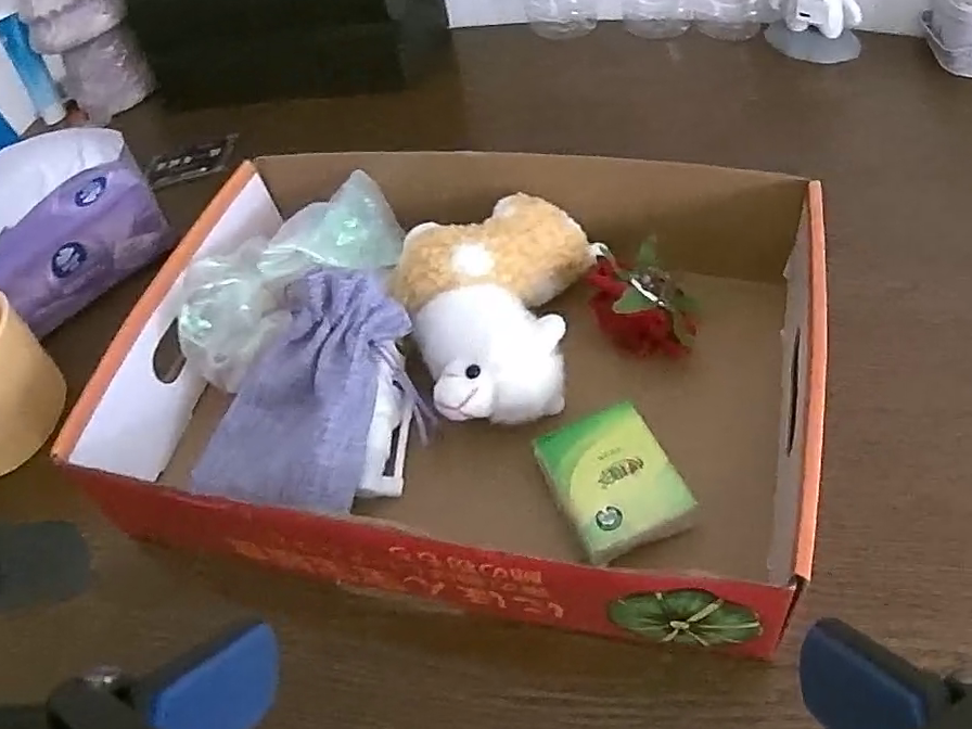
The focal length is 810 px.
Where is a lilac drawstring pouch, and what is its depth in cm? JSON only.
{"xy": [316, 385], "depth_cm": 36.3}
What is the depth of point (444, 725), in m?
0.314
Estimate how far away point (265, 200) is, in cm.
46.7
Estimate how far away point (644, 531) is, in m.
0.334
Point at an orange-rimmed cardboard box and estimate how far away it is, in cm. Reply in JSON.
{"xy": [800, 413], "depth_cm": 31.8}
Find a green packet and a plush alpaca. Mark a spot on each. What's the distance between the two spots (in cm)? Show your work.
Green packet: pixel (614, 481), depth ≈ 34.7 cm
Plush alpaca: pixel (496, 323), depth ≈ 37.0 cm
Difference in the image plane ≈ 8.8 cm
Depth difference = 37.0 − 34.7 = 2.3 cm
Distance = √(difference in the image plane² + depth difference²) = √(8.8² + 2.3²) = 9.1 cm
